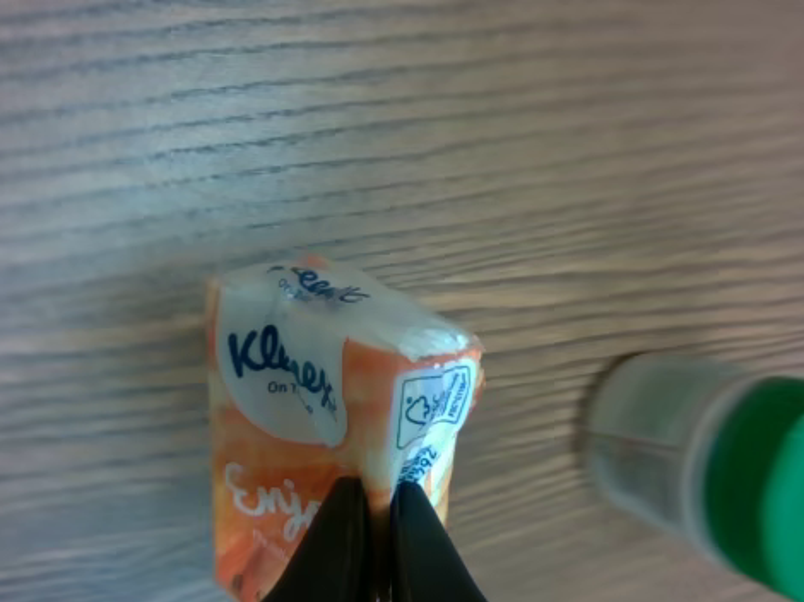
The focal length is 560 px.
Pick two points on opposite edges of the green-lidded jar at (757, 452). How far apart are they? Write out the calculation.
Physical size ≈ 6.0 cm
Edge pixels: (733, 566), (774, 376)
Apparent size = √((774 − 733)² + (566 − 376)²) = 194 px
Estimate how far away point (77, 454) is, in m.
0.171
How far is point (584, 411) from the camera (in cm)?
22.8
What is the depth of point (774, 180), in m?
0.254
